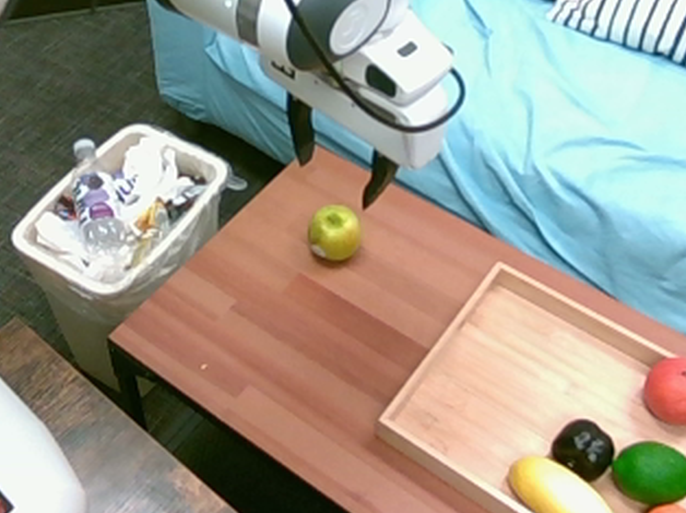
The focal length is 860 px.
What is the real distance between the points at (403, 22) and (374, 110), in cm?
8.1
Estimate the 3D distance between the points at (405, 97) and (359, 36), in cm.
8.2
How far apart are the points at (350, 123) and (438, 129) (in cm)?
8.5
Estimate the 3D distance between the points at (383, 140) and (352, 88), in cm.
5.4
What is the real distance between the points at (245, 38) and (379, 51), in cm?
12.7
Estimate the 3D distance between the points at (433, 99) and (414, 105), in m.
0.022
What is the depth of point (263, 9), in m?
0.599
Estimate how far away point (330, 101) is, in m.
0.789
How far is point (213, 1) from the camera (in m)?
0.627
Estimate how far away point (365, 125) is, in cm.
76.7
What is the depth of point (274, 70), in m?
0.834
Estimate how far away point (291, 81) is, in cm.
82.0
